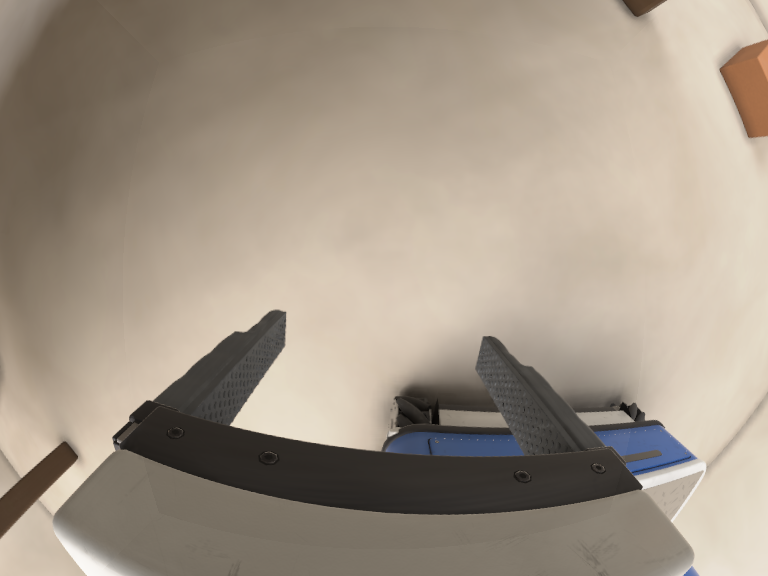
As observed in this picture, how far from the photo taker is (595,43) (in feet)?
1.336

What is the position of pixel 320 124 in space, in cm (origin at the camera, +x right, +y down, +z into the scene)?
(-9.5, -24.4, 45.0)

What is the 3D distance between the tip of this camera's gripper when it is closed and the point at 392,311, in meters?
0.307

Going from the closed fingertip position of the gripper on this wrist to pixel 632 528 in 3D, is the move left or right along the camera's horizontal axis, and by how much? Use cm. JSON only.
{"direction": "right", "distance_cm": 5.3}

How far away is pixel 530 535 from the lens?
4.7 centimetres

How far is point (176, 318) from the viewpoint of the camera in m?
0.514

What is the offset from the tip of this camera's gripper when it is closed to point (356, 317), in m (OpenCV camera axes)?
(-0.042, 0.012, 0.308)

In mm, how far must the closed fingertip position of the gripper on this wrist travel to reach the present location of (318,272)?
314

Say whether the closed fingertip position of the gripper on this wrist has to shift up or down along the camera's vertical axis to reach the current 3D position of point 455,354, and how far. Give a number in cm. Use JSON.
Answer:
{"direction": "down", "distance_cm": 7.5}

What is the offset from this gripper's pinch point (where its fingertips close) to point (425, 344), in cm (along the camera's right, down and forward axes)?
(6.7, 5.6, 31.9)

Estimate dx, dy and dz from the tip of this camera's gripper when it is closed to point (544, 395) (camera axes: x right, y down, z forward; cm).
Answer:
(7.0, 1.3, -7.7)

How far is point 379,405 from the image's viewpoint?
548 mm

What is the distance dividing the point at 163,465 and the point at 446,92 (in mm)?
531

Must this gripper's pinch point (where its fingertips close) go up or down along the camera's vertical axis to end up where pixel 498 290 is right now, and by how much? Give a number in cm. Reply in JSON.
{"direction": "up", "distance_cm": 3.0}

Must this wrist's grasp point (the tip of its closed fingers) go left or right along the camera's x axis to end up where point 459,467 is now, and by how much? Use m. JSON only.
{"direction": "right", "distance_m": 0.018}

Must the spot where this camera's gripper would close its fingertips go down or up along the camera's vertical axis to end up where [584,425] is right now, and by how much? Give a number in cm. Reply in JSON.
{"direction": "down", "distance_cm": 1.9}

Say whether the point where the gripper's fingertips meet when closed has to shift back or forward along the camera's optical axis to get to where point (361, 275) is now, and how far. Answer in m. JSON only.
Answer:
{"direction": "forward", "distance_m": 0.294}

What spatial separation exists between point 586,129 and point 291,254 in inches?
20.97

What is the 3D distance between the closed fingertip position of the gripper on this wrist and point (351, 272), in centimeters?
30.3

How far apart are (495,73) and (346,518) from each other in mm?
569
